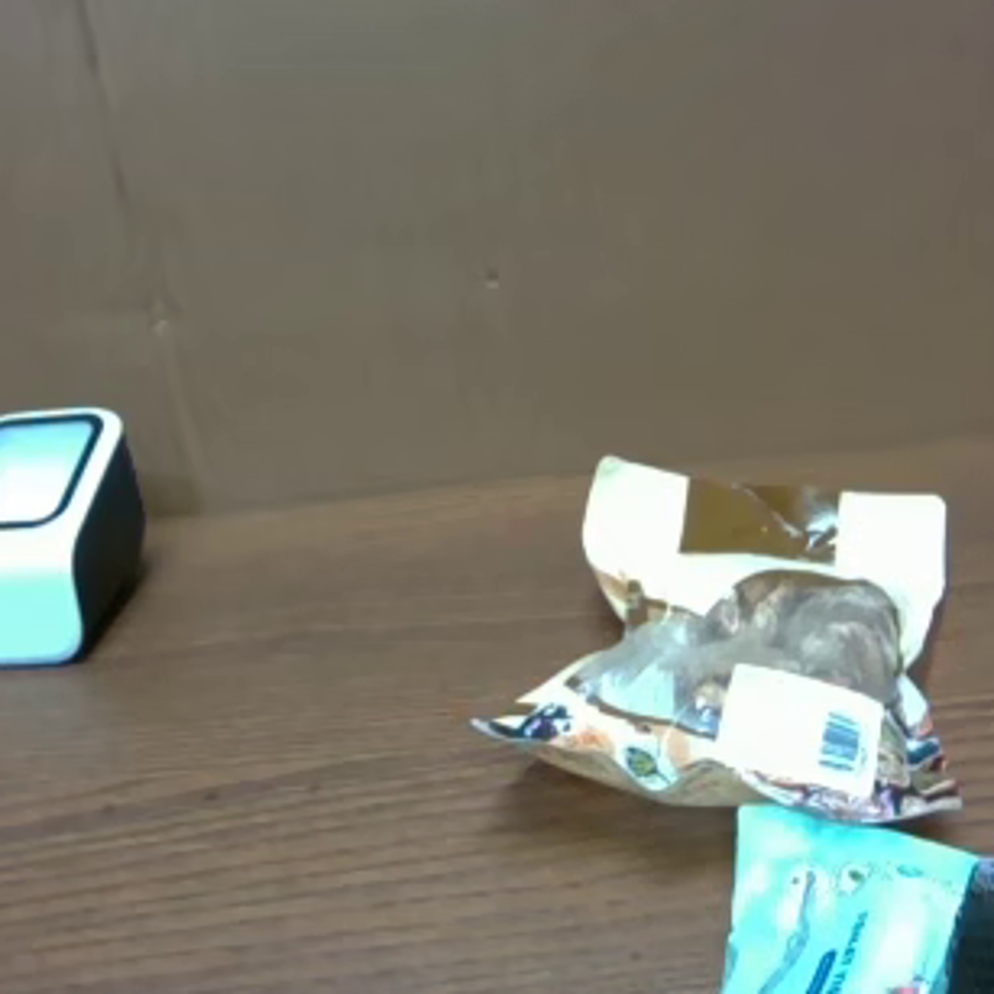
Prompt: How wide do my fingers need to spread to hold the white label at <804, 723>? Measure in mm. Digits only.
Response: 48

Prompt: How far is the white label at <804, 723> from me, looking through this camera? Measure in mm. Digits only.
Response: 344

